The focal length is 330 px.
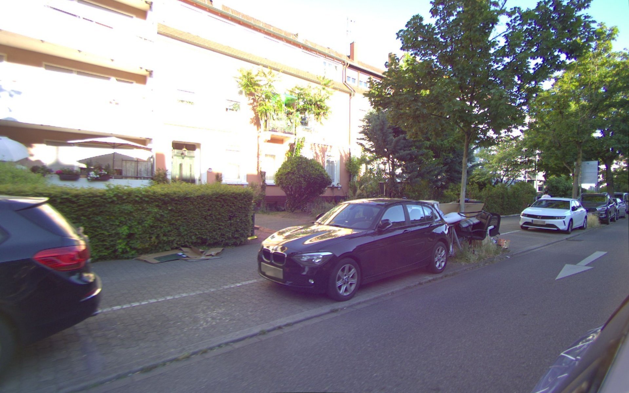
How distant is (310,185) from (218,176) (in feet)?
14.7

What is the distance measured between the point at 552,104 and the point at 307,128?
43.1 ft

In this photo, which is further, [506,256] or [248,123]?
[248,123]

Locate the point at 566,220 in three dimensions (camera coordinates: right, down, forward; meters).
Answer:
(10.40, 1.08, 13.19)

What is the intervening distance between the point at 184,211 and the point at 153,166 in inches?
272

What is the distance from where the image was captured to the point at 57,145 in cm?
1245

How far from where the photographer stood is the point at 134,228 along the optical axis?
718 cm

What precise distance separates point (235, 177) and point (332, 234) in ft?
43.2

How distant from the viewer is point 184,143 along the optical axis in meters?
16.3

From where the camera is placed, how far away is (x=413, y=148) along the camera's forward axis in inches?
528

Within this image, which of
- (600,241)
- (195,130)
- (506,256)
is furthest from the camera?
(195,130)

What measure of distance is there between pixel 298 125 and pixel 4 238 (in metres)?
17.4

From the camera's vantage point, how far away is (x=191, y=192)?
26.5 feet

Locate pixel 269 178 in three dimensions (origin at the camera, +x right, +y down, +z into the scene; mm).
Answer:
(-2371, -765, 18686)

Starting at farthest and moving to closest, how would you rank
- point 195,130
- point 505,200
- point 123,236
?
1. point 505,200
2. point 195,130
3. point 123,236

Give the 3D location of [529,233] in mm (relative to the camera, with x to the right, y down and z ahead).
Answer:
(8670, 1541, 12864)

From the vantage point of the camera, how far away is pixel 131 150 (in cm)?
1405

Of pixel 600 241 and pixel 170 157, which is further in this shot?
pixel 170 157

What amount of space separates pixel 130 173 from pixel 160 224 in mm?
6724

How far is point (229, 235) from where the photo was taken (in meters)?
8.77

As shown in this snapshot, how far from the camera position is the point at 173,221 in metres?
7.76

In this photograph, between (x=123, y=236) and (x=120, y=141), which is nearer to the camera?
(x=123, y=236)

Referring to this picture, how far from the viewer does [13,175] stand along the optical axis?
8173mm
